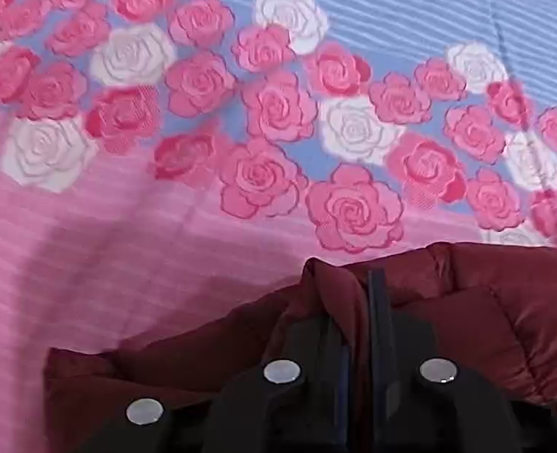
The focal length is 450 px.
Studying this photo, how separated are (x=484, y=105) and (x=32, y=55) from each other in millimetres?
221

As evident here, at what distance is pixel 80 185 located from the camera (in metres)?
0.146

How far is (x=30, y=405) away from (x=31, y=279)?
3.9cm

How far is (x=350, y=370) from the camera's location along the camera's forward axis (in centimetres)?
8.7

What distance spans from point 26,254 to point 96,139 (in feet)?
0.167

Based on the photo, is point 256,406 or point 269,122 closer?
point 256,406

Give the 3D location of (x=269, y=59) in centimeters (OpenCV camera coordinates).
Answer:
(-0.5, -7.3, 18.9)

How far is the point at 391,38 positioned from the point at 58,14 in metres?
0.171

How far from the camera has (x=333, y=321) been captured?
3.94 inches

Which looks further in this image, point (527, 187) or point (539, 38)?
point (539, 38)

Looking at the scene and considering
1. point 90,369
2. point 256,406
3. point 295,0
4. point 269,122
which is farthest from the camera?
point 295,0

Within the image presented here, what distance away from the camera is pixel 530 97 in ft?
0.698

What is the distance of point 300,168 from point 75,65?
0.106 meters

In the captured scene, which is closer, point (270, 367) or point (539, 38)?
point (270, 367)

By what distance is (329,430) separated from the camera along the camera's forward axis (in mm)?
73

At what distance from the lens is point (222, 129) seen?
0.553 ft

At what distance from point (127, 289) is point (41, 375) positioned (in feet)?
0.128

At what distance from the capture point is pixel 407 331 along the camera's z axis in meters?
0.092

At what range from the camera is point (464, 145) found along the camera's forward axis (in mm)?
190

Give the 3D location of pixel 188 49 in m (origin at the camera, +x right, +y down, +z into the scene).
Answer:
(-0.042, -0.075, 0.182)

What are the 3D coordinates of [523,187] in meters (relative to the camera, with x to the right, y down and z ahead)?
(0.112, -0.016, 0.184)

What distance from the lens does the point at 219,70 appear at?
180mm

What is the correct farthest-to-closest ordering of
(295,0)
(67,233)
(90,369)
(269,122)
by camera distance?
(295,0)
(269,122)
(67,233)
(90,369)
